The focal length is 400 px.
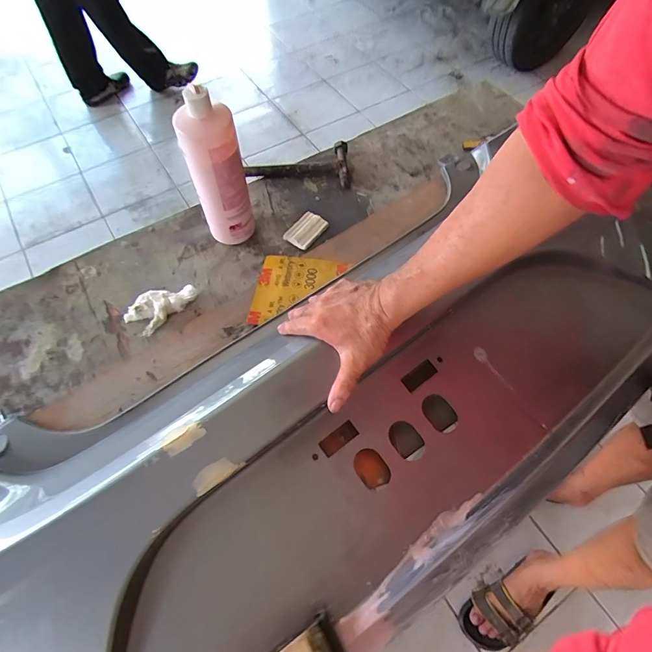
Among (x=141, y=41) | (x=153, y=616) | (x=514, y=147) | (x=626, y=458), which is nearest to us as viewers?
(x=514, y=147)

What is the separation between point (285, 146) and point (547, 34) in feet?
4.30

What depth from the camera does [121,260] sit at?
2.287 ft

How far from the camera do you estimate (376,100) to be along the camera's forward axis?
1.90 metres

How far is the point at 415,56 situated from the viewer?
2054 mm

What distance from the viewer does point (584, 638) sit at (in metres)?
0.26

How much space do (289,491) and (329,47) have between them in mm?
2358

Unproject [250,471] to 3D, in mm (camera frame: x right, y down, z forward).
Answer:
(-90, 174, 482)

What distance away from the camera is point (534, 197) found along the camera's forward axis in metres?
0.32

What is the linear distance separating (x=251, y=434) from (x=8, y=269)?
140.2 cm

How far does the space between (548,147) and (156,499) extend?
1.606 ft

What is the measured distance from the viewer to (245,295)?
658 mm

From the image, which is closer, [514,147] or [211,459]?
[514,147]

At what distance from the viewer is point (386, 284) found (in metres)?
0.44

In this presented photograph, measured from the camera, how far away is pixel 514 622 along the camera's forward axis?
0.89m

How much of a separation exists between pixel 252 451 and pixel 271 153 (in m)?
1.54

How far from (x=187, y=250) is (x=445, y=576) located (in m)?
0.61

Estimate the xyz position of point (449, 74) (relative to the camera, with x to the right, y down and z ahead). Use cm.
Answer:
(61.0, -124.8, 200.0)

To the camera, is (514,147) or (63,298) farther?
(63,298)

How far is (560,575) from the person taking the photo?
32.56 inches

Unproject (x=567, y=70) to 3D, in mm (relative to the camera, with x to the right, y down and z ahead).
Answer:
(173, -183, 290)

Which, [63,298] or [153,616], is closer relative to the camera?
[153,616]

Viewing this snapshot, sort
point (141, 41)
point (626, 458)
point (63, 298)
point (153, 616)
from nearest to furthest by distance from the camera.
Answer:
point (153, 616) < point (63, 298) < point (626, 458) < point (141, 41)
